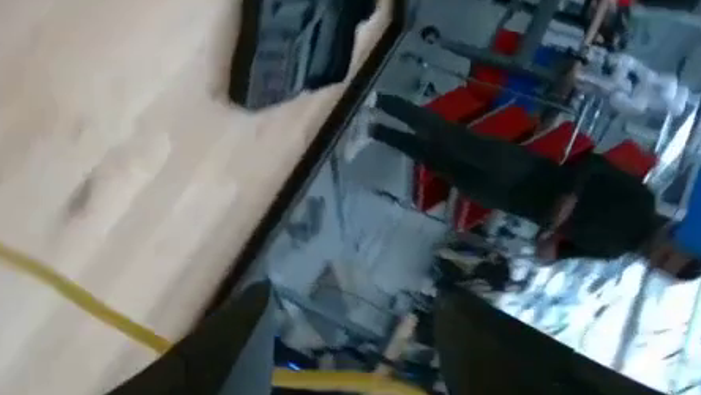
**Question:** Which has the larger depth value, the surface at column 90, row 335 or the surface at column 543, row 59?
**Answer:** the surface at column 543, row 59

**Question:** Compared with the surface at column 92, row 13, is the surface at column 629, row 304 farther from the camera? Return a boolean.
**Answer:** true

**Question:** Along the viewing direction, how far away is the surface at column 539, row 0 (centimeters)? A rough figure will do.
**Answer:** 360 cm

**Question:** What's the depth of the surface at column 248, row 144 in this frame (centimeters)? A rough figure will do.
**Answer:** 44 cm

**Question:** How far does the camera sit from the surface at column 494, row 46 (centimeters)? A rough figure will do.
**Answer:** 348 cm

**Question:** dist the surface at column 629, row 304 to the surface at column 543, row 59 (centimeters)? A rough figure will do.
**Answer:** 188 cm

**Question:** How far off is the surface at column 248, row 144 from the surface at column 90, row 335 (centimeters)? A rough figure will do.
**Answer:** 20 cm

